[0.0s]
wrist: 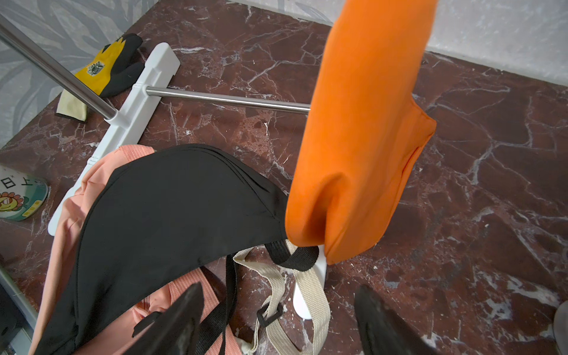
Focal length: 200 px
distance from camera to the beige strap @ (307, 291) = 8.6 in
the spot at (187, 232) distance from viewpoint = 10.8 in
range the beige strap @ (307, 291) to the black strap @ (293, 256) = 1.7 in
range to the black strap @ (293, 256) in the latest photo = 8.3 in
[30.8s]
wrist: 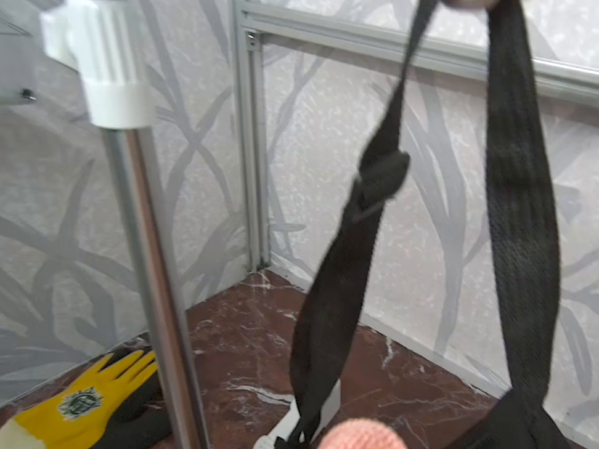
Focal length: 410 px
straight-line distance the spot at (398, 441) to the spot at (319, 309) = 5.3 in
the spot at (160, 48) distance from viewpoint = 24.7 in
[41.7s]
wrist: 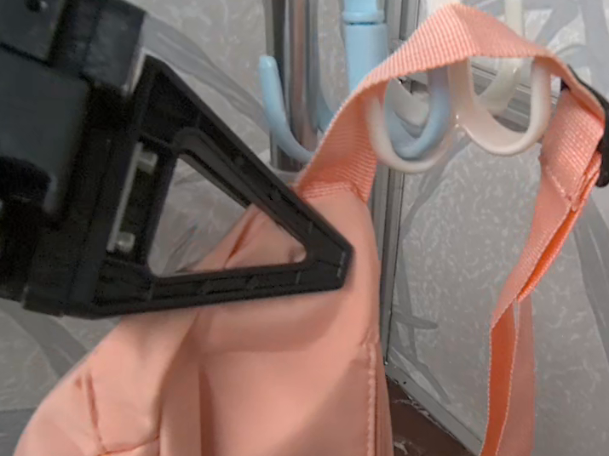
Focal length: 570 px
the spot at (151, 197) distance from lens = 7.0 in
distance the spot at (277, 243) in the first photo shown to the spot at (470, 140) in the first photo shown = 13.3 in
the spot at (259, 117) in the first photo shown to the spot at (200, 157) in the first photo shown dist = 5.8 in
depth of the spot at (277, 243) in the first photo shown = 10.2 in
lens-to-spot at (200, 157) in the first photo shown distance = 11.2 in
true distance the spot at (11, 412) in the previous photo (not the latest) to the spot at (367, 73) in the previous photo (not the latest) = 22.3 in
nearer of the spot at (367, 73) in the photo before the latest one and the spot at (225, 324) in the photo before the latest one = The spot at (367, 73) in the photo before the latest one
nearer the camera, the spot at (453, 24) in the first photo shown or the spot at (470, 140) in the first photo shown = The spot at (470, 140) in the first photo shown
